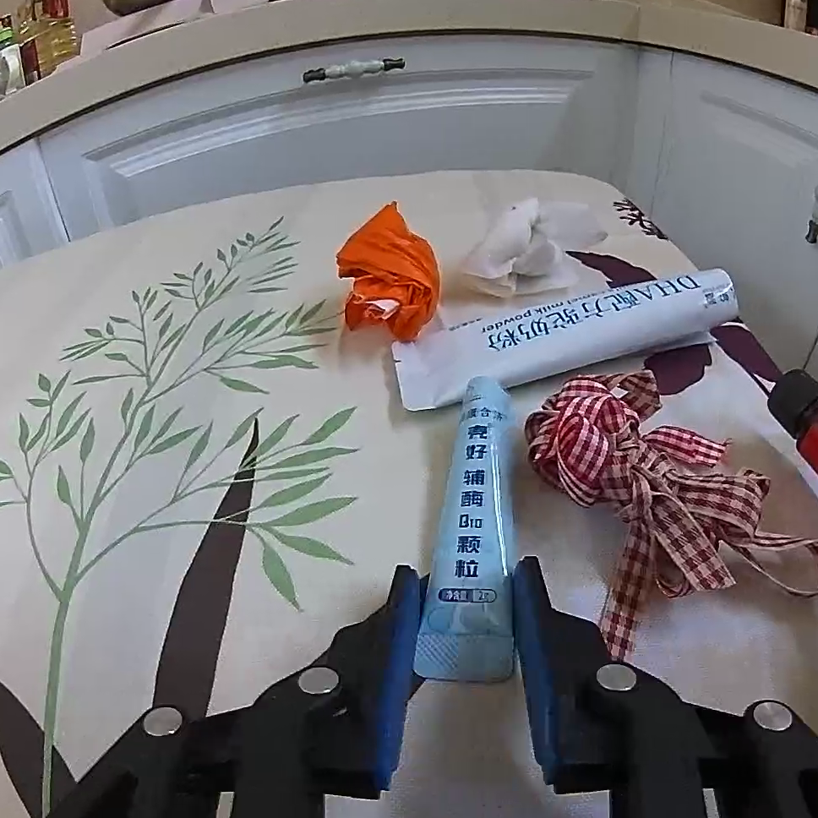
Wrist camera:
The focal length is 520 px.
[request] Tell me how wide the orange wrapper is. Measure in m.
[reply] 0.033
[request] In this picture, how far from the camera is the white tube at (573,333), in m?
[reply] 0.173
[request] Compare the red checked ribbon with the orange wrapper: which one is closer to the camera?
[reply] red checked ribbon
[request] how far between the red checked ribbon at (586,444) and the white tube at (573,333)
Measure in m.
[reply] 0.062
